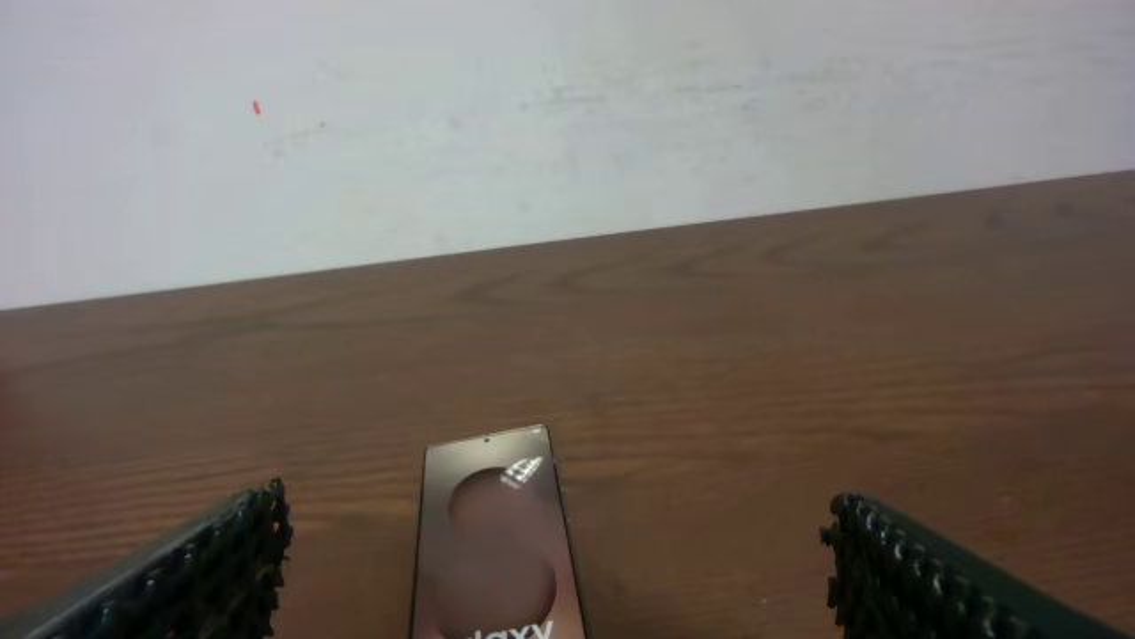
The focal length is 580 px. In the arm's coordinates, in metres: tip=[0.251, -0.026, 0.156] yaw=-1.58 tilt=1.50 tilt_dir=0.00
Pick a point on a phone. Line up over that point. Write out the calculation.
Phone: pixel (493, 568)
Spot straight below the gripper: below the image
Offset right in the image ≈ -0.051 m
Offset up in the image ≈ 0.116 m
Image right, in the arm's axes = (cos(yaw), sin(yaw)) = (cos(-1.58), sin(-1.58)) = (-0.009, -1.000)
Image up, in the arm's axes = (-sin(yaw), cos(yaw)) = (1.000, -0.009)
Move = offset right × image right + offset up × image up = -0.051 × (-0.009, -1.000) + 0.116 × (1.000, -0.009) = (0.116, 0.050) m
Target = tip + move = (0.251, -0.026) + (0.116, 0.050) = (0.367, 0.024) m
Length of the move = √(0.116² + 0.050²) = 0.126 m
Lined up before moving (within 0.02 m)? 0.126 ≥ 0.02, so no
